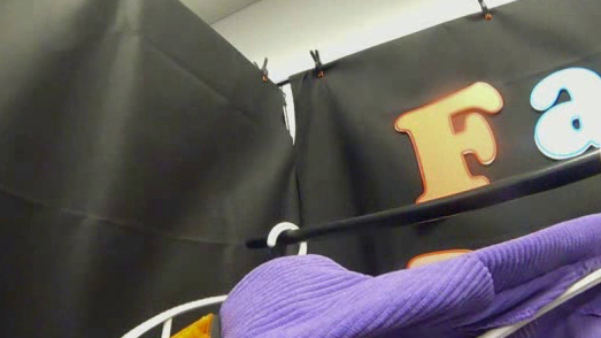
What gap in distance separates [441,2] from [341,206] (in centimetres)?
137.6

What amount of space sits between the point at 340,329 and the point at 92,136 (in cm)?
52.8

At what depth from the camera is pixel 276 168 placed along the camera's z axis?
1.033 metres

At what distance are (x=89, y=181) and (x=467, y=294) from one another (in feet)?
1.684

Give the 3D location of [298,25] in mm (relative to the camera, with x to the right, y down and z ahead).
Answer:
(12, -977, 2074)

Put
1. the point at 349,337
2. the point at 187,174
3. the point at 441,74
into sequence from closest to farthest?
the point at 349,337
the point at 187,174
the point at 441,74

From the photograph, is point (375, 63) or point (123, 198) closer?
point (123, 198)

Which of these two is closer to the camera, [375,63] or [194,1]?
[375,63]

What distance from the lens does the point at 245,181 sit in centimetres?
86.5

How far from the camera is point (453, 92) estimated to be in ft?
2.848

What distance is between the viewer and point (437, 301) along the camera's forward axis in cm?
11.0

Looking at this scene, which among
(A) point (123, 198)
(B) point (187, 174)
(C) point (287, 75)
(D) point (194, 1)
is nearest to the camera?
(A) point (123, 198)

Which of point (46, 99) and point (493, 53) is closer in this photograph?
point (46, 99)

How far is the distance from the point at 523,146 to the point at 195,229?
28.52 inches

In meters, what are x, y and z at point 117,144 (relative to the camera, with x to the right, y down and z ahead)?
(-0.295, -0.043, 0.542)

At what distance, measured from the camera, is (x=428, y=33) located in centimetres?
95.3

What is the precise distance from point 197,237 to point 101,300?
25.0 cm

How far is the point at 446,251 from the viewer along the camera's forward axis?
77.7 cm

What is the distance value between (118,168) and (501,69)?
88.2 centimetres

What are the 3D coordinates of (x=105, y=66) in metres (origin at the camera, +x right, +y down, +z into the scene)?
(-0.338, -0.204, 0.554)

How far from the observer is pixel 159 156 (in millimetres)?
625

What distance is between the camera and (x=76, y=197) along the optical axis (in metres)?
0.443

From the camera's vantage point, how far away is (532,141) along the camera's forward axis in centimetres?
70.7
